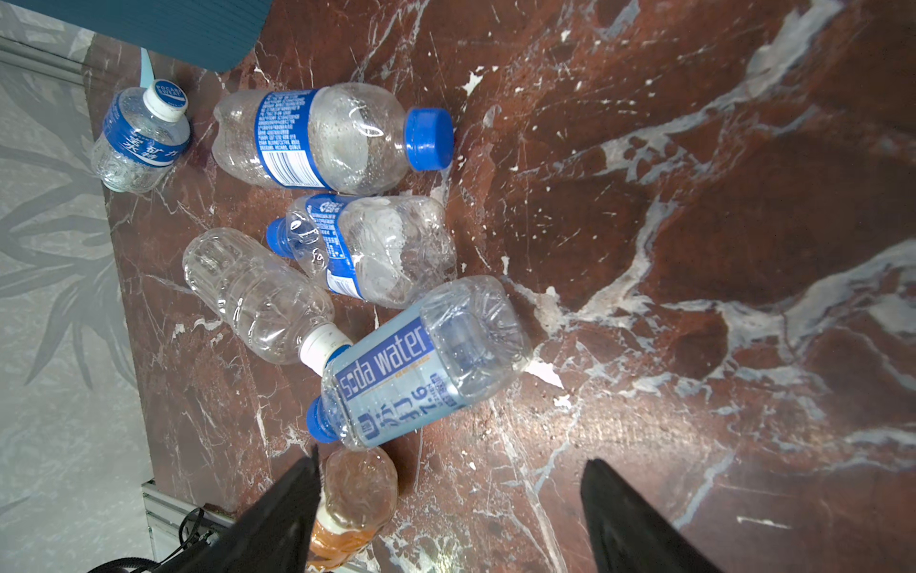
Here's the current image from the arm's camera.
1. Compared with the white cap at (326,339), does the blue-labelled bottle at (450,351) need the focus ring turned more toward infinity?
no
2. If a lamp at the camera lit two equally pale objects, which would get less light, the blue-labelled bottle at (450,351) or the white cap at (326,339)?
the white cap
